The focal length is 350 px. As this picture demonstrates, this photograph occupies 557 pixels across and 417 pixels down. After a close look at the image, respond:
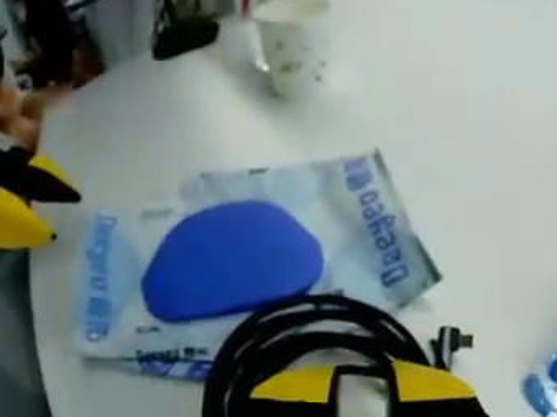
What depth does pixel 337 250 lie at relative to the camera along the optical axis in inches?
7.37

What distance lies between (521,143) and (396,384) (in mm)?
229

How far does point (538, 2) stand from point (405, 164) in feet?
1.897

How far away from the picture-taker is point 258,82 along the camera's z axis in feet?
1.097

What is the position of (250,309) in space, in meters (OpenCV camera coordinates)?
(-0.016, 0.052, 0.177)

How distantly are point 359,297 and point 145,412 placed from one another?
5.27 inches

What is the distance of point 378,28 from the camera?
1.258 feet

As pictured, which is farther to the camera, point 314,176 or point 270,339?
point 314,176

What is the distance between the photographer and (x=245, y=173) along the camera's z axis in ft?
0.763

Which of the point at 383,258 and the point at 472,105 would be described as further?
the point at 472,105

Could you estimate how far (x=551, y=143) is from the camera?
21.4cm

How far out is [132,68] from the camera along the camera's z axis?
17.53 inches

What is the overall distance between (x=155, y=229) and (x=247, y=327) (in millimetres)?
103

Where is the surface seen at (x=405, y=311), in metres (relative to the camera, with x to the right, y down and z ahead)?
(0.063, 0.053, 0.165)

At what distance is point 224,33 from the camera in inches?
17.78

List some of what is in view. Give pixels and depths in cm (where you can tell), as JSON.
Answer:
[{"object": "blue-printed packet", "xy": [377, 232], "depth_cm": 17.9}, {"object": "coiled black cable", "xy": [304, 343]}]

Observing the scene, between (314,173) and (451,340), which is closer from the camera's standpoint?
(451,340)

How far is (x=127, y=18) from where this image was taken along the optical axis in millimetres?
1350
